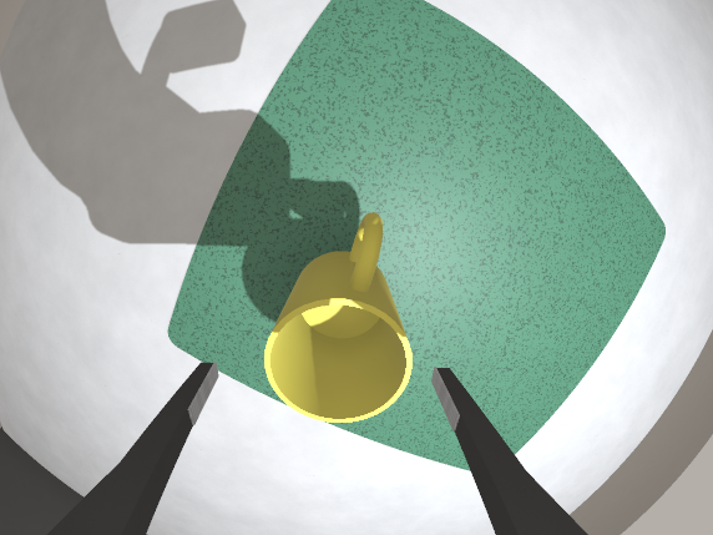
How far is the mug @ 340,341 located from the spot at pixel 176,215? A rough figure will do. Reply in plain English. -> approx 17 centimetres
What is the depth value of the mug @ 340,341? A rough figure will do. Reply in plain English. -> Maybe 25 centimetres.
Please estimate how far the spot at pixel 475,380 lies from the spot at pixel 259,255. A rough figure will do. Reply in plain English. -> Estimated: 22 centimetres.
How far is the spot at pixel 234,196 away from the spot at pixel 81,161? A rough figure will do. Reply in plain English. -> It's about 17 centimetres.
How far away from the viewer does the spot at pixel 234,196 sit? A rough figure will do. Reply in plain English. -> Around 23 centimetres.
